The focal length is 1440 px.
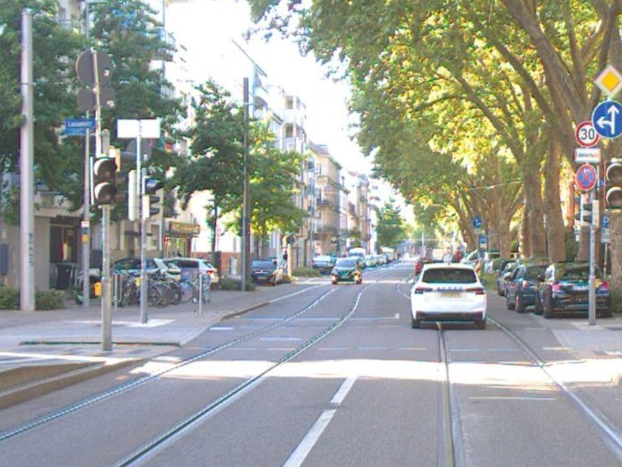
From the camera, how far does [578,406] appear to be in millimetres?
15412

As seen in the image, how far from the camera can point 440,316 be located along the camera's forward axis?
31.9 meters

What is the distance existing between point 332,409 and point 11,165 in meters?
31.4

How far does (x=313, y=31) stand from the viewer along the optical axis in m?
43.6

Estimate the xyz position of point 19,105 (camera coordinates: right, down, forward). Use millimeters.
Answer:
(-7929, -3345, 40725)

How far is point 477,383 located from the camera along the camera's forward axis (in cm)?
1822

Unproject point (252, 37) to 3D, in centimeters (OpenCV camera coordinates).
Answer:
(-166, -540, 4220)

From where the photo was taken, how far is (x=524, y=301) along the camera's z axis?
1690 inches

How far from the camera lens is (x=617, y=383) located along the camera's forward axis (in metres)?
17.6

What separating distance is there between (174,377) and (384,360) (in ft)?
12.6

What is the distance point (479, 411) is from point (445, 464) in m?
3.90

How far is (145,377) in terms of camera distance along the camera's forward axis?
1973 cm

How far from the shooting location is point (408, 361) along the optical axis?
22143 millimetres

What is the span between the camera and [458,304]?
31.7 meters

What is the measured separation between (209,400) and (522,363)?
273 inches

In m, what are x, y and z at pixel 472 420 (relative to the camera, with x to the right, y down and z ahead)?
(1.57, 1.74, 13.90)
